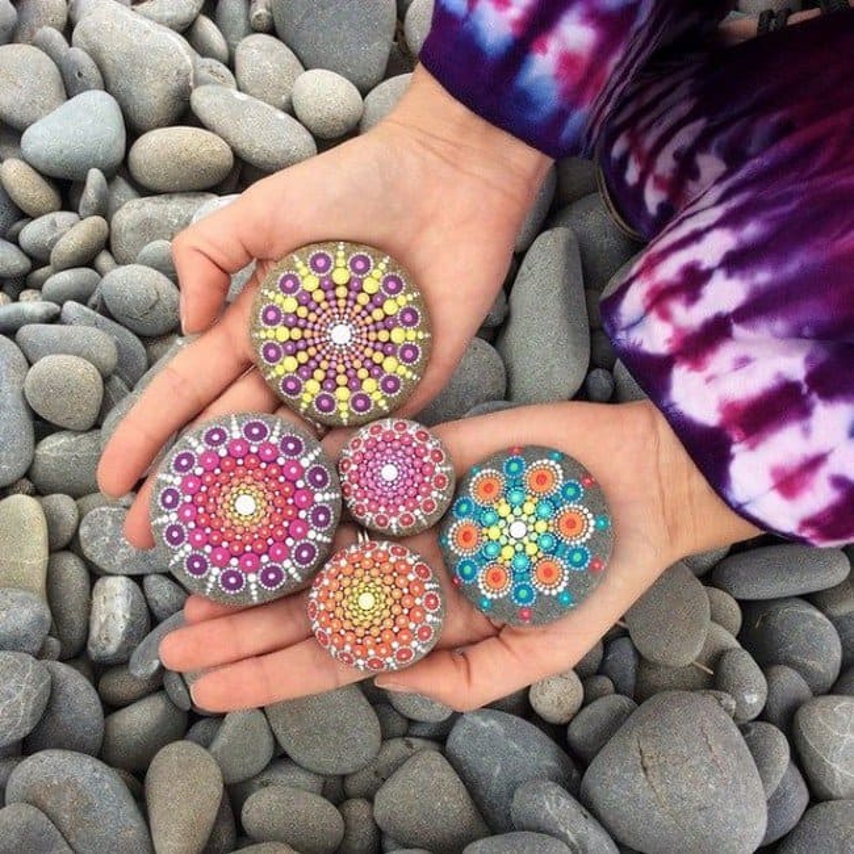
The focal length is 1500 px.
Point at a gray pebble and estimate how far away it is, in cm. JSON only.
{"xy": [547, 323], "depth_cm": 60.1}
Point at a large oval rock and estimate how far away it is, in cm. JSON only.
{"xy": [685, 792], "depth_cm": 51.5}
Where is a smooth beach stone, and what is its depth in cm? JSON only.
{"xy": [246, 509], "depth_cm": 50.7}
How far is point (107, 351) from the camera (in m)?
0.597
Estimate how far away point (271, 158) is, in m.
0.643
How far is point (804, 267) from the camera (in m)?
0.475
